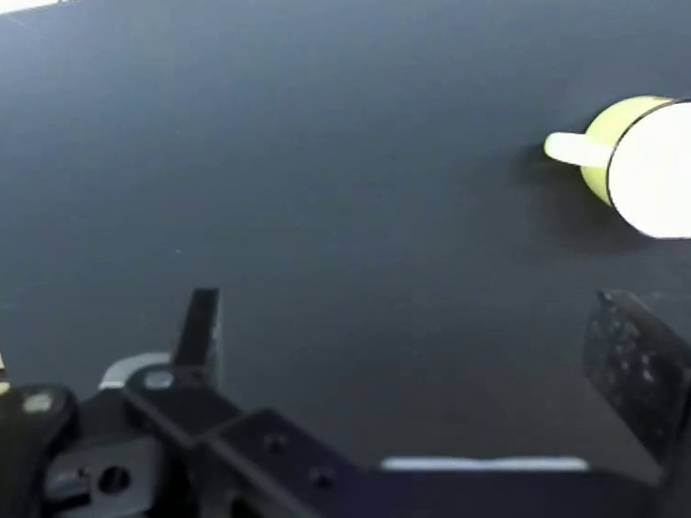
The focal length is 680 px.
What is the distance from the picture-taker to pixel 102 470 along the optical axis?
10.9 cm

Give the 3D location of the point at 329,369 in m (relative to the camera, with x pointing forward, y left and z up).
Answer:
(0.631, 0.015, -0.102)

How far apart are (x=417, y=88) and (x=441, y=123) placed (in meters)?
0.035

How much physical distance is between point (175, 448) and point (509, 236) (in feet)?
1.685

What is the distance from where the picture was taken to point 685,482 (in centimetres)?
8.9

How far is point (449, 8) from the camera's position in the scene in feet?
1.748

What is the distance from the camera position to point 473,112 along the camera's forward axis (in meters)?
0.555

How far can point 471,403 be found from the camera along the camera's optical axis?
63.1 cm

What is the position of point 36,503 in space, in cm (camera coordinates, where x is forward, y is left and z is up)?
(8.5, 4.0, -3.1)

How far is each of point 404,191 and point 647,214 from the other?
18.3 centimetres

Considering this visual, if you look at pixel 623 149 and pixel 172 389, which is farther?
pixel 623 149

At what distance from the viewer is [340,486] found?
84 millimetres

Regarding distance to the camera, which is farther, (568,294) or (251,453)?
(568,294)

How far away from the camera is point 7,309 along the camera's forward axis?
63.8cm

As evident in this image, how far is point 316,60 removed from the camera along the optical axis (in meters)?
0.550

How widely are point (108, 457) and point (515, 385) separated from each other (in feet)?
1.813

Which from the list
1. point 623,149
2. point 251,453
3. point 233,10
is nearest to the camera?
point 251,453

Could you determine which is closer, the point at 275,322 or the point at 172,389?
the point at 172,389

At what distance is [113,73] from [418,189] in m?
0.280

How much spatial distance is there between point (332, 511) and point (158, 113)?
1.777ft

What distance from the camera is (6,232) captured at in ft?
2.019

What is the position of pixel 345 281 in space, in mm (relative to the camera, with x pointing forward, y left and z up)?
(605, 1, -20)

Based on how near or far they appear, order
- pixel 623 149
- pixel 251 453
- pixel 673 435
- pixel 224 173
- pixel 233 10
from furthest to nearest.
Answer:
pixel 224 173, pixel 233 10, pixel 623 149, pixel 673 435, pixel 251 453
